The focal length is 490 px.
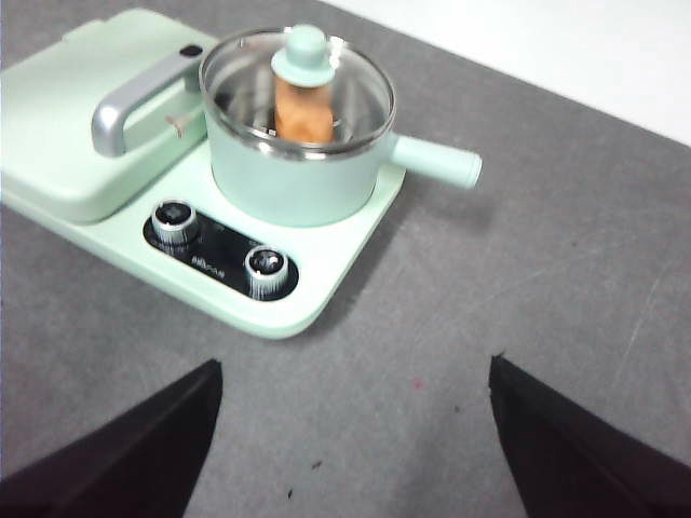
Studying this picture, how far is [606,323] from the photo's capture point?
0.482 metres

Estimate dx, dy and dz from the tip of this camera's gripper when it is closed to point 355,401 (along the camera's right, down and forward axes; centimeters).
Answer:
(0.0, 8.8, 27.1)

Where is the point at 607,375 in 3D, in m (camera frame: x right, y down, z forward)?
(0.231, 0.108, 0.447)

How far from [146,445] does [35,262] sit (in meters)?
0.412

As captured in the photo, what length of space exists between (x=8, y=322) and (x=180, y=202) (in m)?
0.166

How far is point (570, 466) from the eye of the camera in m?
0.083

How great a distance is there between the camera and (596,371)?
0.448m

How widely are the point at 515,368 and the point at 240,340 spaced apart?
1.081 feet

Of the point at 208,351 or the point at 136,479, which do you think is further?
the point at 208,351

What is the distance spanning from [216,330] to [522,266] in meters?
0.313

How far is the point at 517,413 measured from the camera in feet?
0.334

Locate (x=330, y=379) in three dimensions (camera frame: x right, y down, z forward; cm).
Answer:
(-1.9, 10.1, 40.2)

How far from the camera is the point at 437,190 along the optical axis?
559mm

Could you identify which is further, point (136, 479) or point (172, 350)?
point (172, 350)

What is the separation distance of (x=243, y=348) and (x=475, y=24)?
1.917 feet

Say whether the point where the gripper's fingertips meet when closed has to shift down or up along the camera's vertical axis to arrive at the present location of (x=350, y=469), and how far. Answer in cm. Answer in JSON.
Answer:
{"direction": "down", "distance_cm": 12.9}

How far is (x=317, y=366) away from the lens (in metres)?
0.408

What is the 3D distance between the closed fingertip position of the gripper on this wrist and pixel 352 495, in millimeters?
271

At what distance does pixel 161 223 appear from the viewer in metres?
0.376

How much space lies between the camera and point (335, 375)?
40.5cm

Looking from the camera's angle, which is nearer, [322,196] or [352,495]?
[352,495]

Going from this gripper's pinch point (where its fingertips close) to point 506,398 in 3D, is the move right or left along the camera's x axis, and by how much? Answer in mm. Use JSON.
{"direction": "right", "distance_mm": 33}

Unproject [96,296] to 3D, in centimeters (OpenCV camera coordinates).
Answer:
(-21.7, 3.3, 41.2)

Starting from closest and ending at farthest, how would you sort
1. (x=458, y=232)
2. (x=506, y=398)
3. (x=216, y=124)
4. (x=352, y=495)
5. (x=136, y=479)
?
(x=136, y=479), (x=506, y=398), (x=352, y=495), (x=216, y=124), (x=458, y=232)

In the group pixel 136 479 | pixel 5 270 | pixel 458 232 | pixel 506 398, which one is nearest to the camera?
pixel 136 479

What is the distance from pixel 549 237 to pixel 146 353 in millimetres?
422

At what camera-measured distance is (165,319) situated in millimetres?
410
